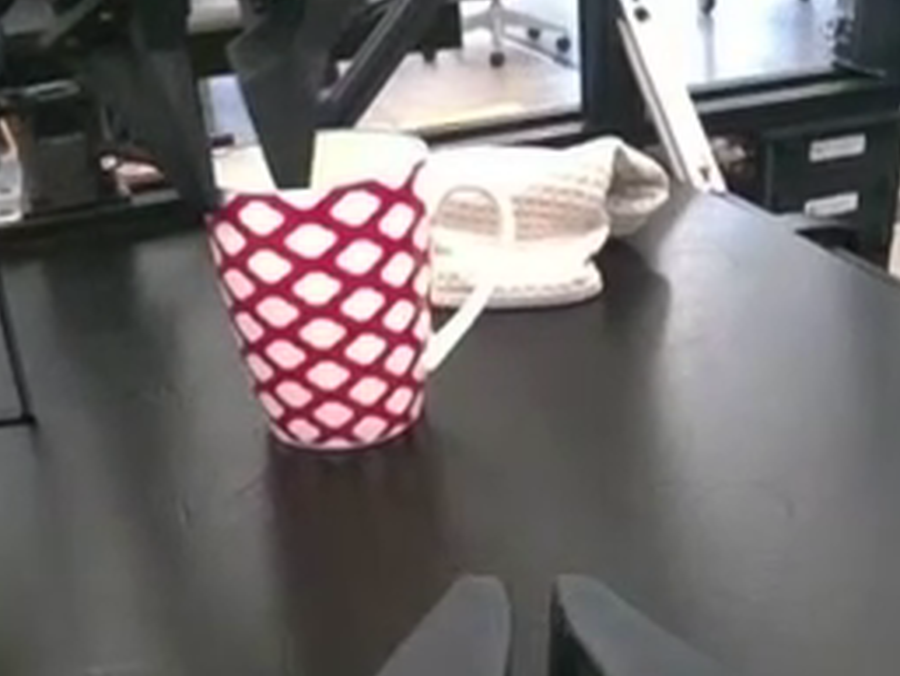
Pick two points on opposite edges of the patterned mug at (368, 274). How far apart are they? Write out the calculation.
Actual span ≈ 11.8 cm
Endpoints: (345, 131), (395, 435)
Span in the image = √((395 − 345)² + (435 − 131)²) = 308 px
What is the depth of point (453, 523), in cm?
39.7
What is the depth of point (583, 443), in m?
0.435
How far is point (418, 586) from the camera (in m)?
0.366
